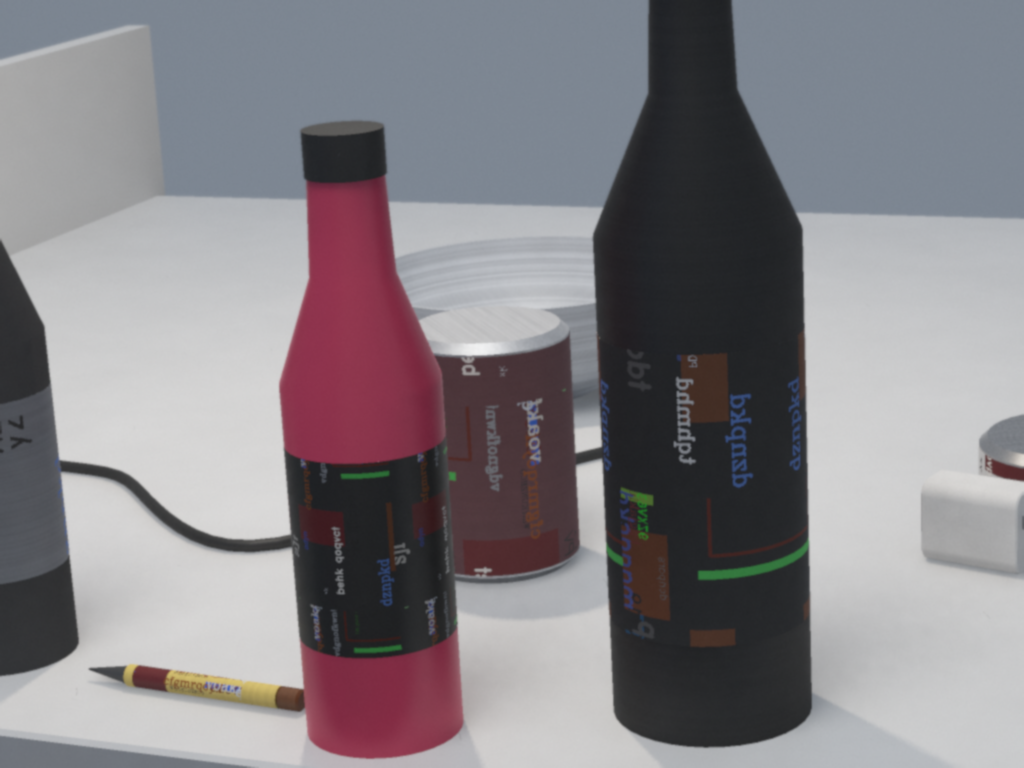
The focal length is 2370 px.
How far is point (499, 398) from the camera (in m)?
1.02
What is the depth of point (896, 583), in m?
1.02
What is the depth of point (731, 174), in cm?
82.9
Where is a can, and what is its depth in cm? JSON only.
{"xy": [508, 440], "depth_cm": 102.9}
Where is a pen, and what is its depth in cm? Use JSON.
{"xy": [207, 686], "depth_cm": 93.8}
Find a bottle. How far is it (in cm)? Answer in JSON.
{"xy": [367, 473], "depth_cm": 85.0}
